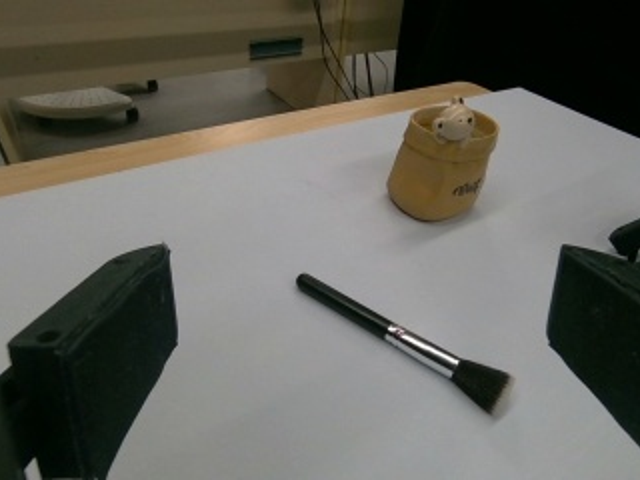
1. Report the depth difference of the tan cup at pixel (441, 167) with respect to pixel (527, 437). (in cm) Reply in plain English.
The additional distance from the camera to the tan cup at pixel (441, 167), beyond pixel (527, 437), is 11.6 cm.
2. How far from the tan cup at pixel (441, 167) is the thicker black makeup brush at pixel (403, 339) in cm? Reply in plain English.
The thicker black makeup brush at pixel (403, 339) and the tan cup at pixel (441, 167) sit about 15.1 cm from each other.
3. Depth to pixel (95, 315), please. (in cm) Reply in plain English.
Along the camera's viewing axis, pixel (95, 315) is 6.7 cm out.
